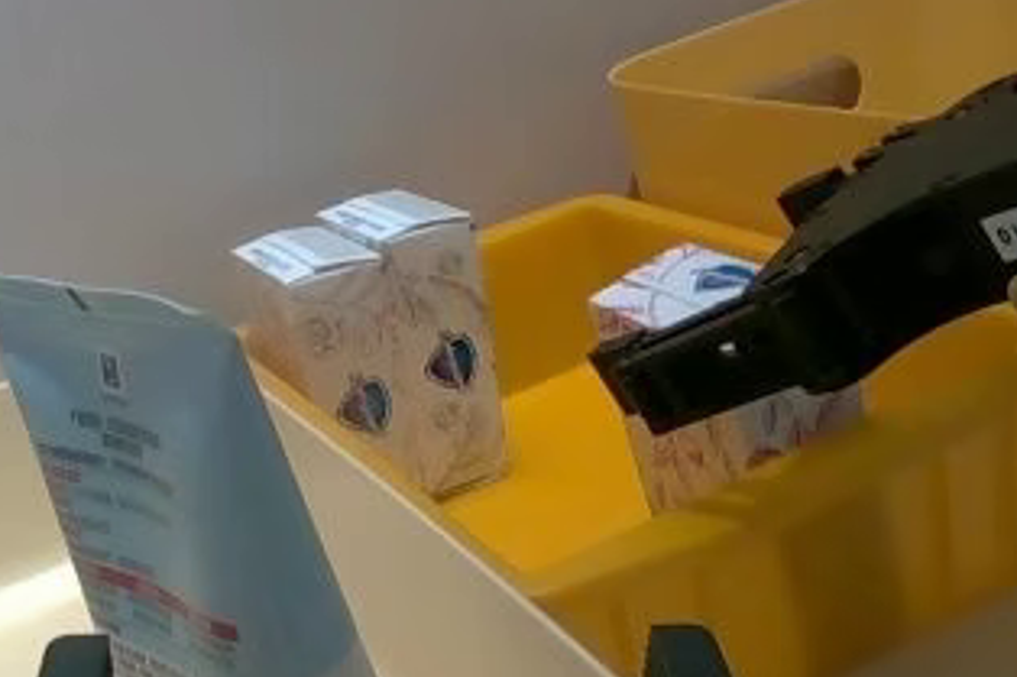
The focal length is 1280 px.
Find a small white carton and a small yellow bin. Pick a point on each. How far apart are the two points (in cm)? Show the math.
Small white carton: pixel (445, 367), depth ~ 44.4 cm
Small yellow bin: pixel (911, 513), depth ~ 31.3 cm
Gap across the image ~ 11.3 cm
Depth gap = 44.4 - 31.3 = 13.1 cm
Distance = sqrt(gap across the image**2 + depth gap**2) = sqrt(11.3**2 + 13.1**2) = 17.3 cm
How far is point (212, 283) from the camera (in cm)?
49.0
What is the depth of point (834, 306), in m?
0.244
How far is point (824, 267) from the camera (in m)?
0.242
